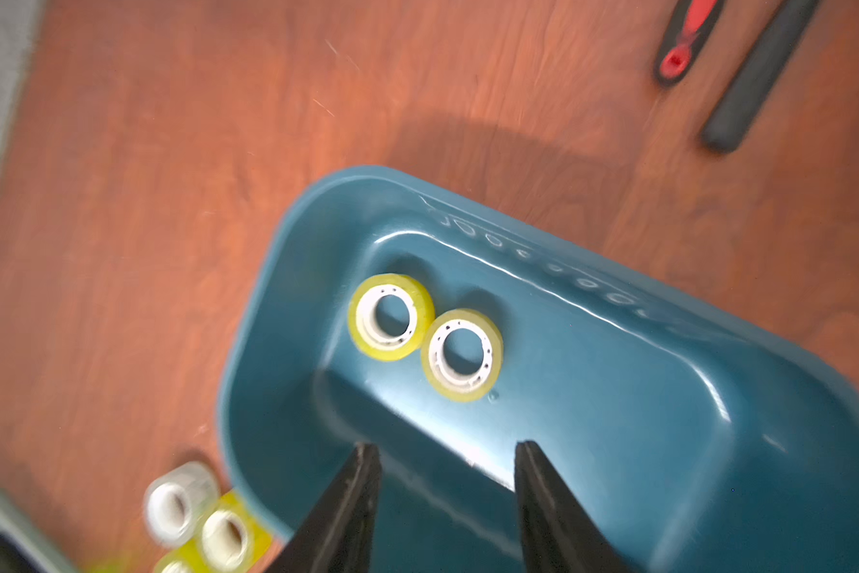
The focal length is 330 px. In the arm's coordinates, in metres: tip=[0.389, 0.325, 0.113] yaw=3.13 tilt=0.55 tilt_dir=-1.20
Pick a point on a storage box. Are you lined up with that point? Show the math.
Storage box: at (261, 304)
Where the gripper would land: (488, 389)
Offset right in the picture ≈ -0.105 m
Offset up in the picture ≈ 0.041 m
Picture right, in the arm's axes = (cos(yaw), sin(yaw)) = (cos(3.13), sin(3.13)) = (-1.000, 0.012)
Picture up, in the arm's axes = (-sin(yaw), cos(yaw)) = (-0.012, -1.000)
Move = offset right × picture right + offset up × picture up = -0.105 × (-1.000, 0.012) + 0.041 × (-0.012, -1.000) = (0.105, -0.042) m
Target = tip + move = (0.389, 0.325) + (0.105, -0.042) = (0.494, 0.283) m
Distance to move = √(0.105² + (-0.042)²) = 0.113 m
Lined up (within 0.02 m)? 0.113 ≥ 0.02, so no
